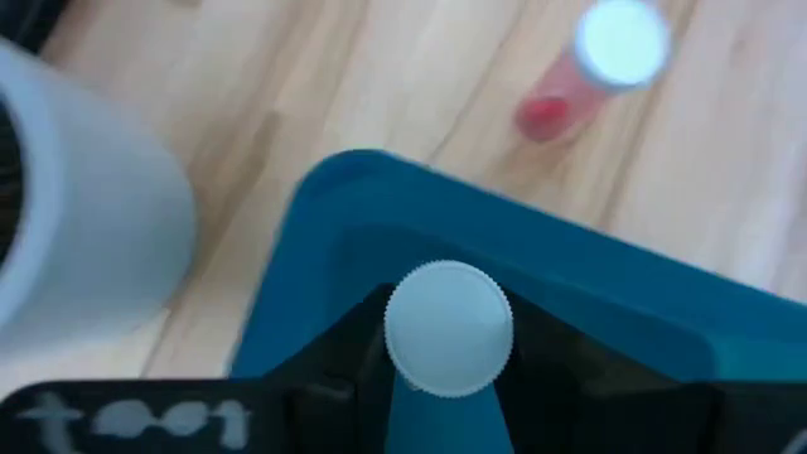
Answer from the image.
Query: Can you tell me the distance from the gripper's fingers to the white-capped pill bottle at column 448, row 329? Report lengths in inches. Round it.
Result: approx 1 inch
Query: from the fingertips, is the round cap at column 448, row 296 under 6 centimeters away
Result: yes
